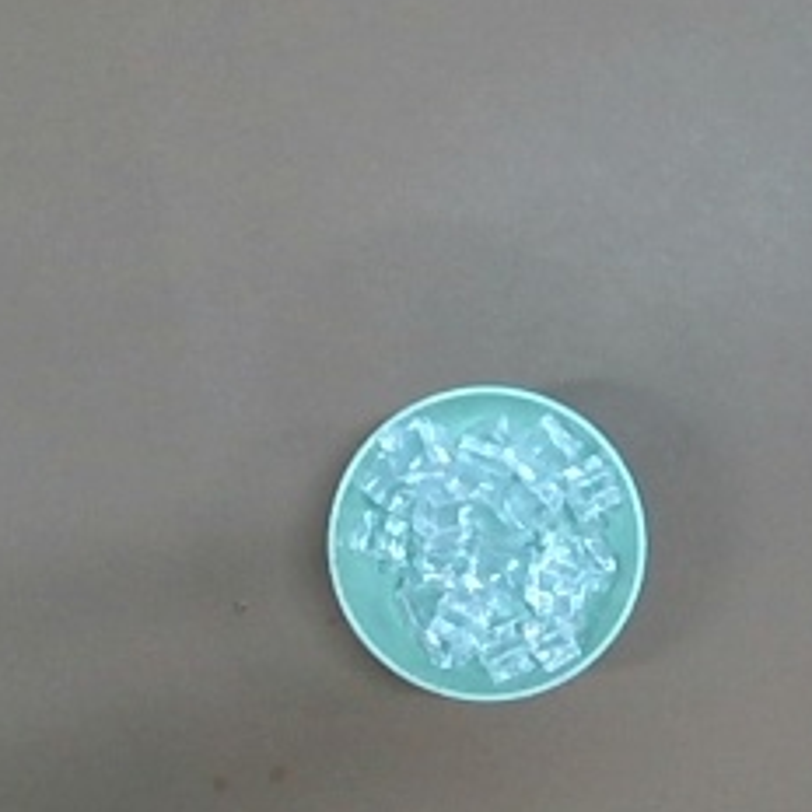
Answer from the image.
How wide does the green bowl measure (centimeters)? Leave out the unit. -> 13.4
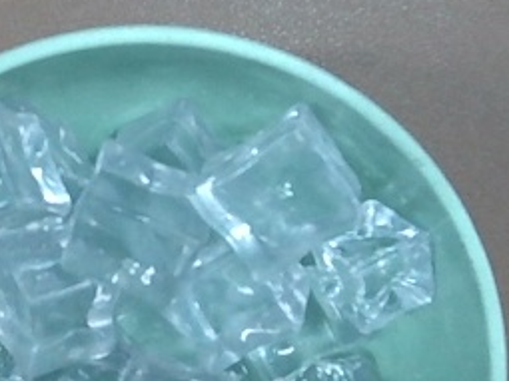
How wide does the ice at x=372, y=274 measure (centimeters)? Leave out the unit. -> 2.5
